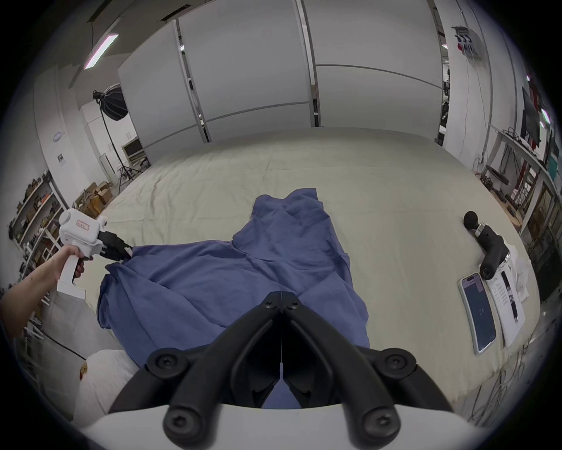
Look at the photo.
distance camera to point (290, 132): 82 cm
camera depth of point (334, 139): 66 cm
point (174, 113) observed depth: 117 cm
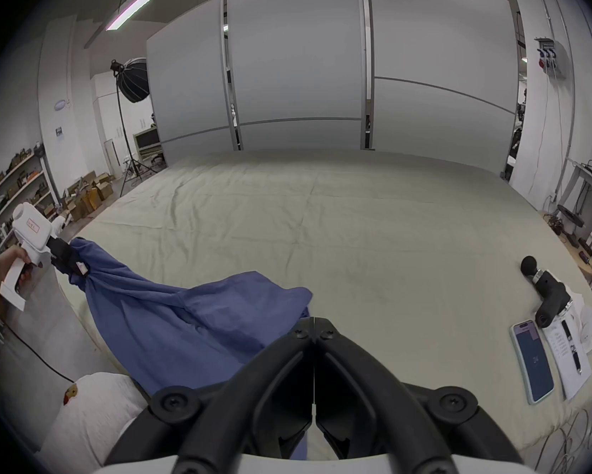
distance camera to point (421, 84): 89 cm
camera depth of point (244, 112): 135 cm
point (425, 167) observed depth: 72 cm
